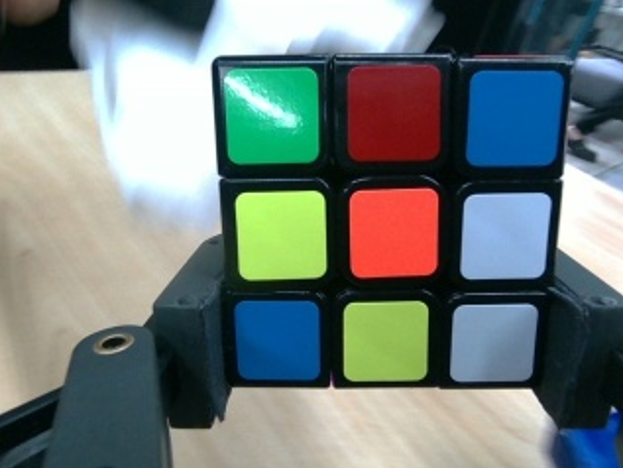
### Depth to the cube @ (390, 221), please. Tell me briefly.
7.0 cm or so.

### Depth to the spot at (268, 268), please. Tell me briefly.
7.5 cm or so.

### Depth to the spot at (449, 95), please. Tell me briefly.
6.6 cm or so.

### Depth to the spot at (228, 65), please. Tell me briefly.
6.7 cm or so.

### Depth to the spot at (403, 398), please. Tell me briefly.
17.8 cm or so.

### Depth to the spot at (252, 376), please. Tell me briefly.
7.9 cm or so.

